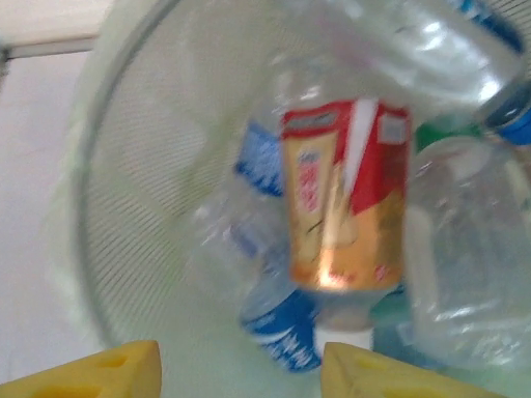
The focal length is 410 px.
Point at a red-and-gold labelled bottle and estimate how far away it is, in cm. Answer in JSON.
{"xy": [343, 210], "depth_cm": 19.1}
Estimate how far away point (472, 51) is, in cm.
18.6
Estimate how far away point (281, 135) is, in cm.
21.1
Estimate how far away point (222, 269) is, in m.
0.244
